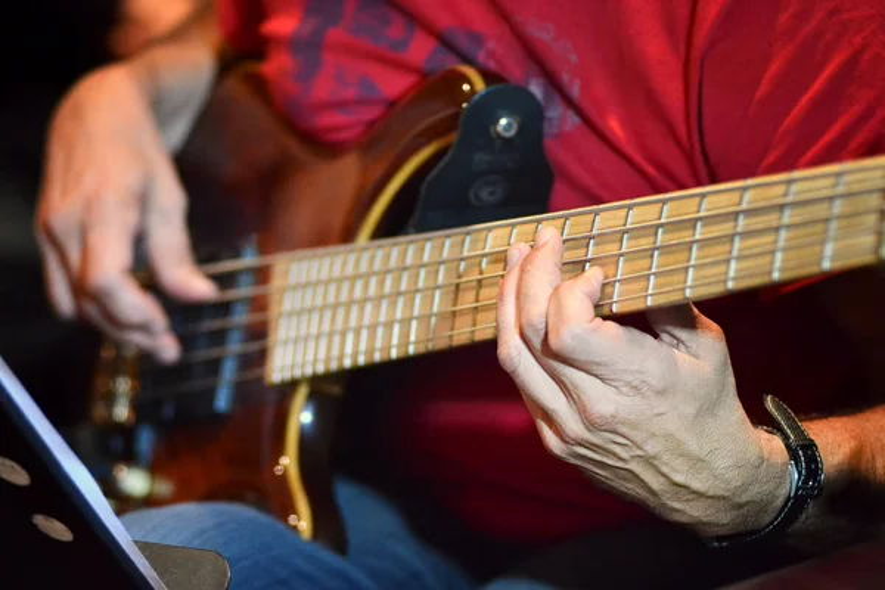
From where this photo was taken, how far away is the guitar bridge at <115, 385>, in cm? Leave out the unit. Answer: 113.5
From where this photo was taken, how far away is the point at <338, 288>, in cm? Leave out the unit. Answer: 99.2
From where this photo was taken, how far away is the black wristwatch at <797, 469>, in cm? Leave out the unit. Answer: 83.3
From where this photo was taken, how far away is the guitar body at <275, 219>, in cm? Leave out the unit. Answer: 108.6
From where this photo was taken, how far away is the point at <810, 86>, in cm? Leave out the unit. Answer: 78.5
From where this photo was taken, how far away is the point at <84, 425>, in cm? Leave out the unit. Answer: 115.1
